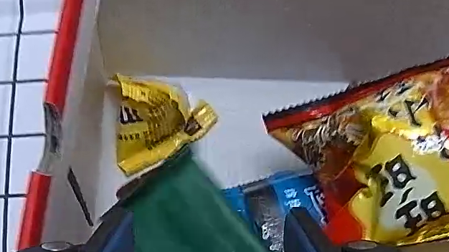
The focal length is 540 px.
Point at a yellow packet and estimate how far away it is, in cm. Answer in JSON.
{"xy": [156, 124], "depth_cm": 28.6}
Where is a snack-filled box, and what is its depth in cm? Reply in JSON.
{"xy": [260, 27], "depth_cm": 29.7}
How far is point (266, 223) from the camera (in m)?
0.252
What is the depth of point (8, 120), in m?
0.311
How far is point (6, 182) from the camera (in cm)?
28.9
